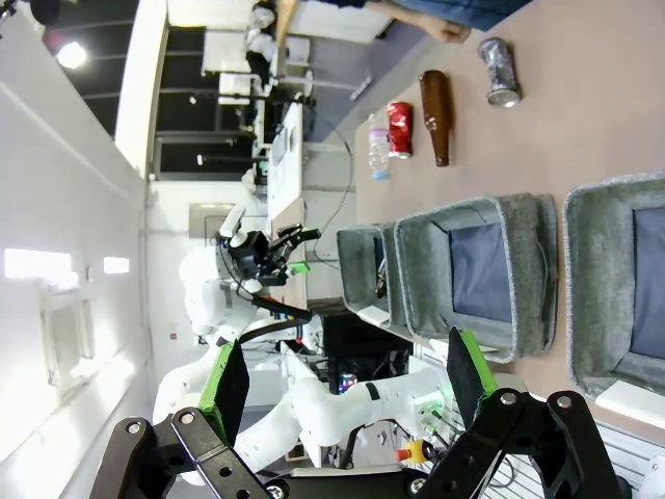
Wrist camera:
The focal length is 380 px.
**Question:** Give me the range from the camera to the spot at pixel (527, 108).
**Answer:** Maybe 0.488 m.

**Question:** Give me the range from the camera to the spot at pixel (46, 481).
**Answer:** Maybe 1.563 m.

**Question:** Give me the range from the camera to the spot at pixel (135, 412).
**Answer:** Maybe 3.828 m.

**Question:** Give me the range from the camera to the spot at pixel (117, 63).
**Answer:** Maybe 4.840 m.

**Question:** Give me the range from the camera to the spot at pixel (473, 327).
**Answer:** Maybe 0.624 m.

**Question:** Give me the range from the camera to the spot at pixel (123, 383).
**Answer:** Maybe 3.587 m.

